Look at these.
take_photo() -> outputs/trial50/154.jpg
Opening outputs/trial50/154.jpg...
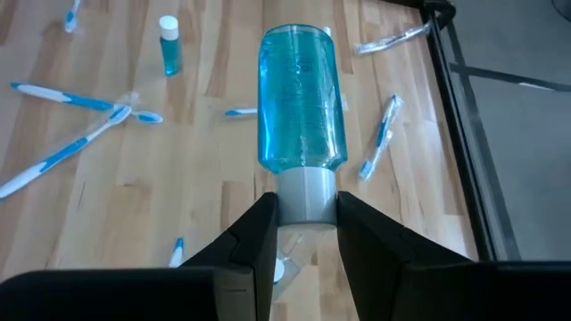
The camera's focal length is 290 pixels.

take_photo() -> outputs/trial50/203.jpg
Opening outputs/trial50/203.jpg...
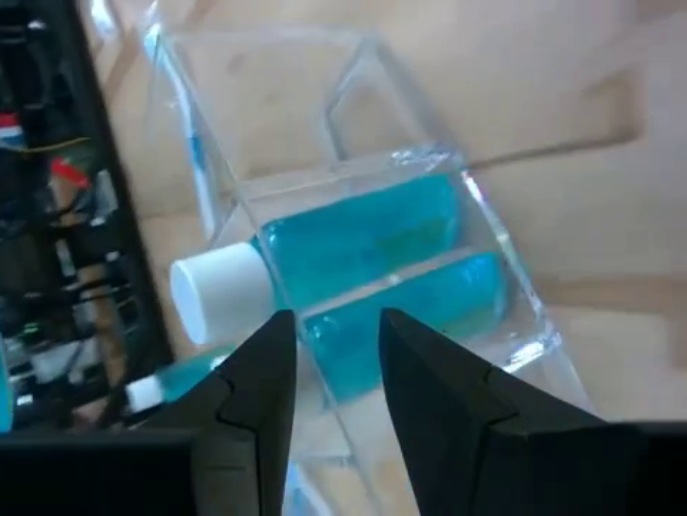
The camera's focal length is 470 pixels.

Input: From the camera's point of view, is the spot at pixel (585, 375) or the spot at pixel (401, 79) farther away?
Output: the spot at pixel (401, 79)
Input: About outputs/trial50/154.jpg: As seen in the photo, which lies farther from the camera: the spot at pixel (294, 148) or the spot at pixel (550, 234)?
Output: the spot at pixel (550, 234)
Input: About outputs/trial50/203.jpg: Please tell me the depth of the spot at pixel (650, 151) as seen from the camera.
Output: 113mm
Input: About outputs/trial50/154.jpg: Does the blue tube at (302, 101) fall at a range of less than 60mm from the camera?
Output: no
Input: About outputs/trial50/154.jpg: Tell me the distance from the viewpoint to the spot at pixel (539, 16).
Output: 2386mm
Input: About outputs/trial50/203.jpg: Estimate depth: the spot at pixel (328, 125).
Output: 205mm
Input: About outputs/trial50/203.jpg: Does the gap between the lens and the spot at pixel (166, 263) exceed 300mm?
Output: yes
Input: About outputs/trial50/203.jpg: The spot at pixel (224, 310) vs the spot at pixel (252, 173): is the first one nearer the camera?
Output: yes
